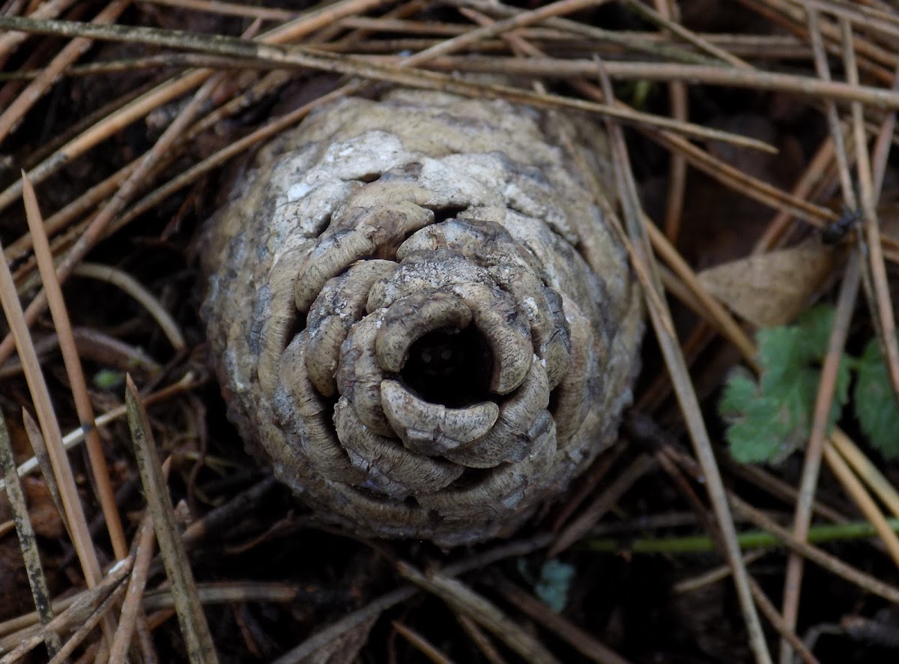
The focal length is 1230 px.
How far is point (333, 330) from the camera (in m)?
0.120
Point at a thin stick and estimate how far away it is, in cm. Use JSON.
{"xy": [76, 373], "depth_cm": 14.3}
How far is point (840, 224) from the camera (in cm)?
15.6
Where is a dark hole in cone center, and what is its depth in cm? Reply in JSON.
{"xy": [450, 367], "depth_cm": 12.6}
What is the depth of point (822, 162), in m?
0.167
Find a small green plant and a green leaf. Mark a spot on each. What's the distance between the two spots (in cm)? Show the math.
Small green plant: at (550, 582), depth ≈ 15.7 cm
Green leaf: at (781, 390), depth ≈ 15.6 cm
Difference in the image plane ≈ 3.8 cm
Depth difference = 15.7 - 15.6 = 0.1 cm
Total distance = sqrt(difference in the image plane^2 + depth difference^2) = sqrt(3.8^2 + 0.1^2) = 3.8 cm
